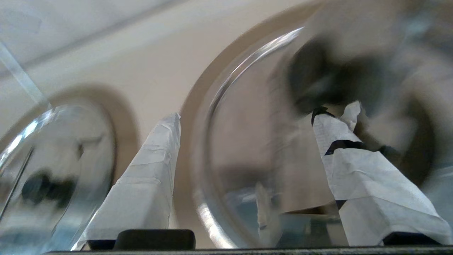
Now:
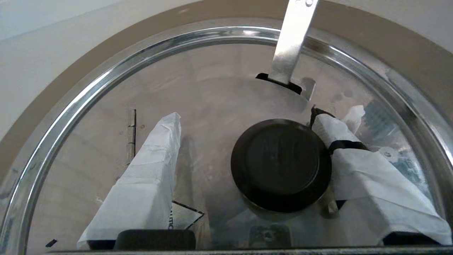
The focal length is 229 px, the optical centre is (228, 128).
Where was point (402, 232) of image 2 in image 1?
on the gripper
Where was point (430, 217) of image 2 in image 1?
on the gripper
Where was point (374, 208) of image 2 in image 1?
on the gripper
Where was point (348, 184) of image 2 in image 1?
on the gripper
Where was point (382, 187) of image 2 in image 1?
on the gripper
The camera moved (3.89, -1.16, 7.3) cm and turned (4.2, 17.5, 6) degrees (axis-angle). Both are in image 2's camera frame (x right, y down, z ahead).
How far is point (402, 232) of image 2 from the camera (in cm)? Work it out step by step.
Same point in image 1: it moves with the camera, so can't triangulate
Depth ≈ 6.1 cm
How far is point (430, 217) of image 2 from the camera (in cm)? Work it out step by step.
Same point in image 1: it moves with the camera, so can't triangulate
Depth ≈ 6.5 cm
